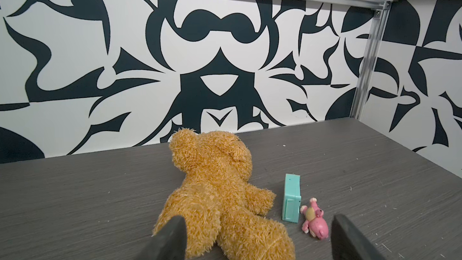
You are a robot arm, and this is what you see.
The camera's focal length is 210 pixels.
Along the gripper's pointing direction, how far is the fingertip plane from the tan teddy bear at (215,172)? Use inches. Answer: 8.7 inches
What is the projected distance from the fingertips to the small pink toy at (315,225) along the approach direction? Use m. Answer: 0.181 metres
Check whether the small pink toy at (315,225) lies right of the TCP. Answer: yes
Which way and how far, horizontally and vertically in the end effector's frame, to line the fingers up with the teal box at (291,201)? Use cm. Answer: 6.8 centimetres to the right and 22.9 centimetres down
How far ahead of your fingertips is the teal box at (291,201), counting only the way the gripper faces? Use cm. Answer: 21.0 centimetres
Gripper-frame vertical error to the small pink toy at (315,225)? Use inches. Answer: 9.8 inches down
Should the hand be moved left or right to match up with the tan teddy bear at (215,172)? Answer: left
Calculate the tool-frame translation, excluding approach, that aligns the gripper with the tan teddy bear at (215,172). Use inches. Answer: 2.6 inches to the left and 6.8 inches down
